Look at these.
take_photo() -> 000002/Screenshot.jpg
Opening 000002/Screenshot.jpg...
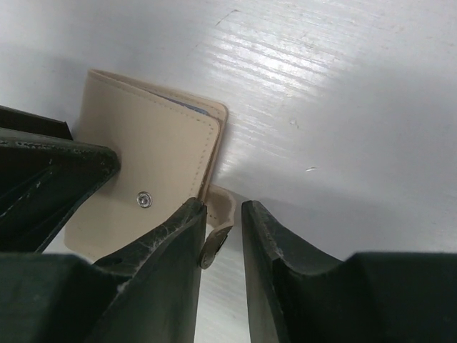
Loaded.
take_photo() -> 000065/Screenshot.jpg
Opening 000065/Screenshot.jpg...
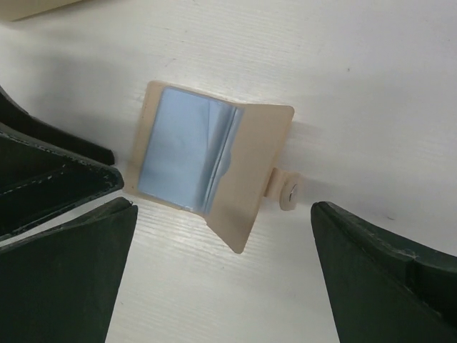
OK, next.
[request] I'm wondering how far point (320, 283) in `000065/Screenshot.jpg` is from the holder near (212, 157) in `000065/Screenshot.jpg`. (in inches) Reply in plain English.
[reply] Approximately 5.7 inches.
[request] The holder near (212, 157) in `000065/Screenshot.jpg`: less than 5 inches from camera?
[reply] no
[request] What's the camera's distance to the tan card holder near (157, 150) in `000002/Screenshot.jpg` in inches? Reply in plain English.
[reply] 6.1 inches.
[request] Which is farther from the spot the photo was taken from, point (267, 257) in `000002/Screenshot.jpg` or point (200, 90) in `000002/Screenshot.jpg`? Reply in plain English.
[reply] Point (200, 90) in `000002/Screenshot.jpg` sits farther back.
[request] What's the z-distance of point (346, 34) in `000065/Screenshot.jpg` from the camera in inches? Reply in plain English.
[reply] The depth is 9.8 inches.
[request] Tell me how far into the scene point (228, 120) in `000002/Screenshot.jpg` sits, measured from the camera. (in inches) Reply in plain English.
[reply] That's 6.0 inches.
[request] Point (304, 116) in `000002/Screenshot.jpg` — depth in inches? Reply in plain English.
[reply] Point (304, 116) in `000002/Screenshot.jpg` sits about 5.6 inches away.
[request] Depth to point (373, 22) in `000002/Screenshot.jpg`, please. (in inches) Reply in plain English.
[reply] 4.9 inches from the camera.
